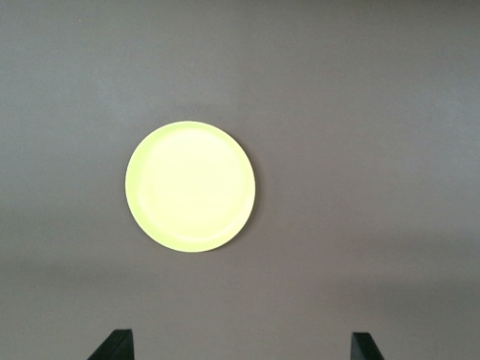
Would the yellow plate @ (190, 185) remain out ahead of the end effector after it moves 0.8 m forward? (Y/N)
N
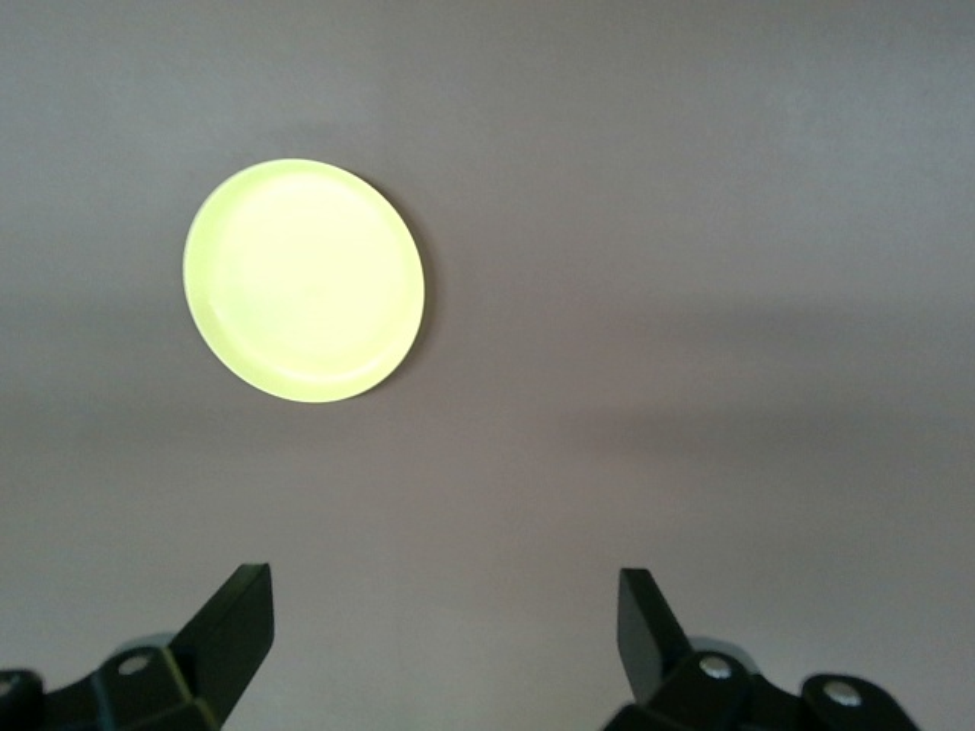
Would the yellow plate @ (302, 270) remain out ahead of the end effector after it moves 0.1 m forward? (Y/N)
Y
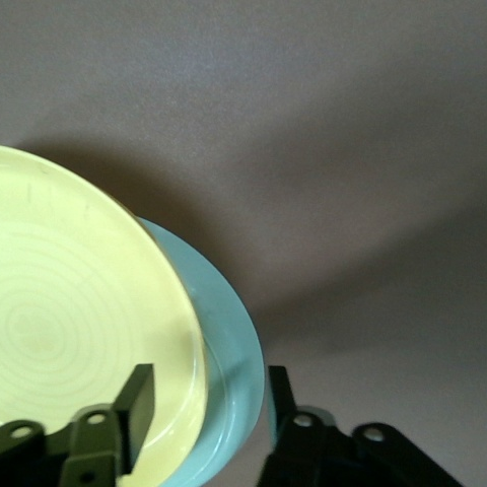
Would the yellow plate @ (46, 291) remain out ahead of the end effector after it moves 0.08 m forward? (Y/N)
N
